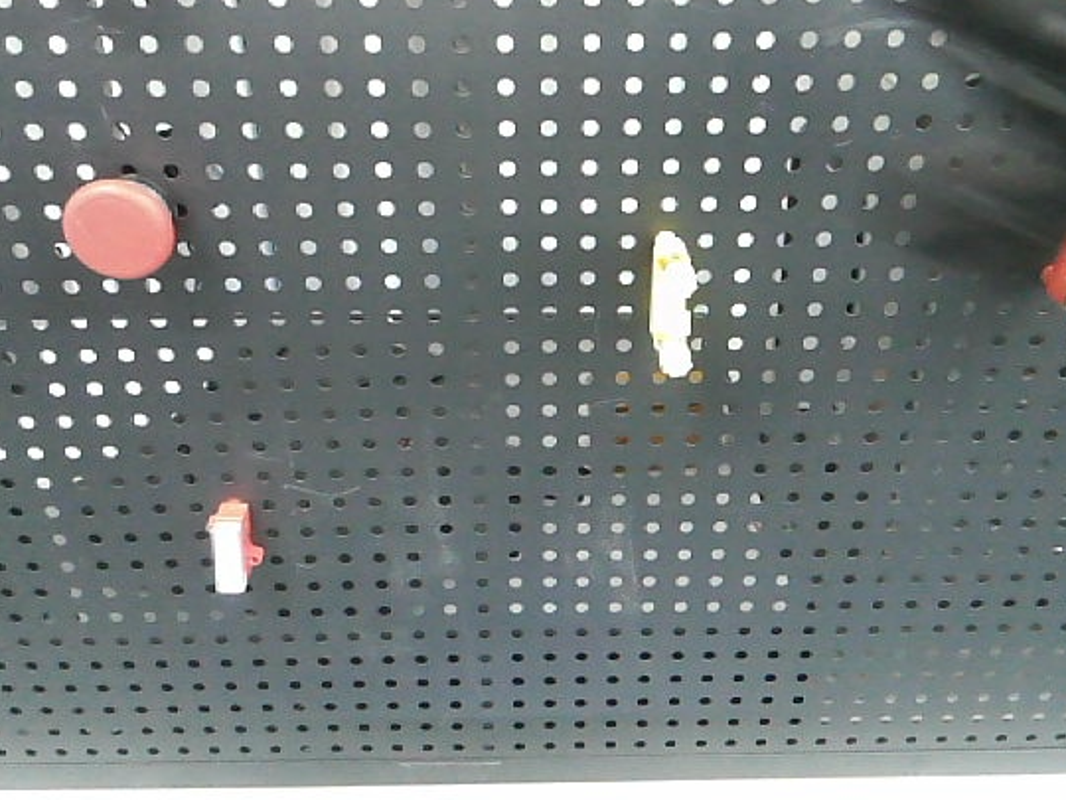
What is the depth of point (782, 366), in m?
0.413
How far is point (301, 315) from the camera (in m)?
0.396
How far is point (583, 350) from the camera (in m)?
0.411
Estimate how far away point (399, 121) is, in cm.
36.4
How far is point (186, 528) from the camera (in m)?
0.446
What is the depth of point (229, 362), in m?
0.406
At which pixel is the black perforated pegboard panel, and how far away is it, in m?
(385, 315), 0.399 m
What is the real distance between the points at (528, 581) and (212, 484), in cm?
15.2
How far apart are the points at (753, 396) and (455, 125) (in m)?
0.171
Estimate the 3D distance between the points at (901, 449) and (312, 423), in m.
0.261
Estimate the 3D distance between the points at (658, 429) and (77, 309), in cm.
24.7
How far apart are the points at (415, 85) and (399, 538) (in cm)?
21.0
